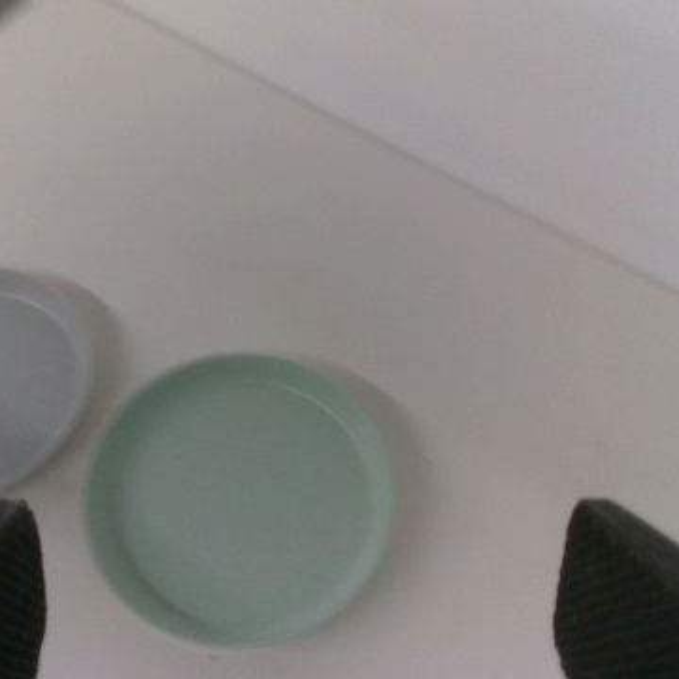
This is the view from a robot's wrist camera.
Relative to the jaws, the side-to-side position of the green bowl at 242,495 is 0.014 metres to the left.
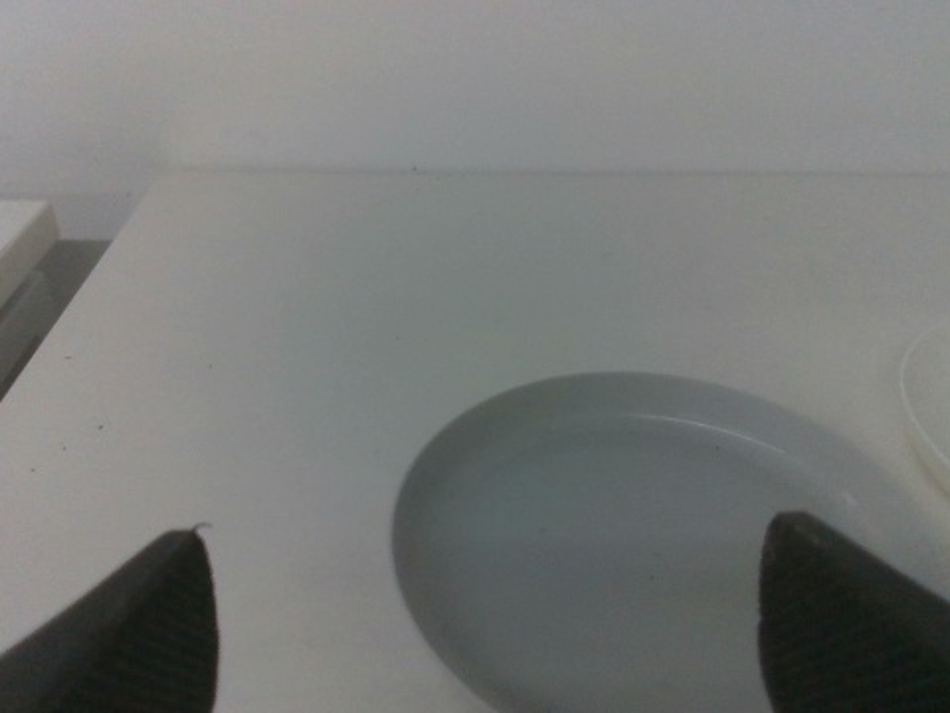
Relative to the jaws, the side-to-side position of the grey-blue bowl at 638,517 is 0.062 metres to the right.
